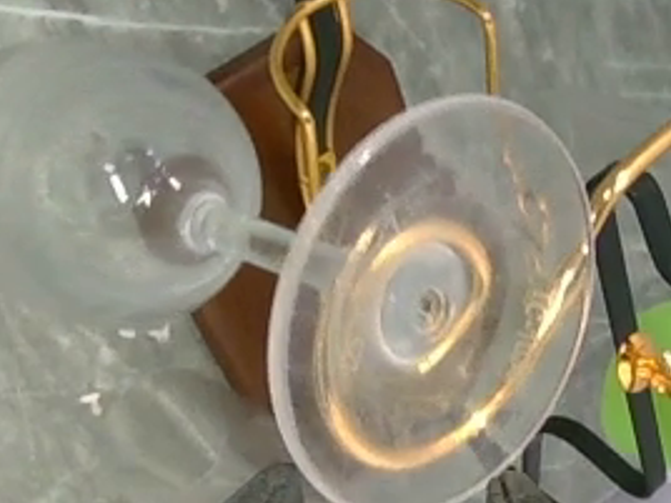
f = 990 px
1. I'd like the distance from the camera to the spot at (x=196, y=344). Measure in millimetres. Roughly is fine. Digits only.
455
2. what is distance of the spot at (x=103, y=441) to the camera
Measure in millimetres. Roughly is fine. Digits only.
440
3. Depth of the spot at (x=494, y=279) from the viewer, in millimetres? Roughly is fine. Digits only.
166
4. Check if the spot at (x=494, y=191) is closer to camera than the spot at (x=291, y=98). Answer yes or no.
yes
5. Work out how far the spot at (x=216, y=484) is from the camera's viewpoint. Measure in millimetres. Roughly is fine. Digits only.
481
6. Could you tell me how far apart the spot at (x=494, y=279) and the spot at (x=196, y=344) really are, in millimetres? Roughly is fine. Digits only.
305
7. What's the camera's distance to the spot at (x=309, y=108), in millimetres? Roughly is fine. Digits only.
388
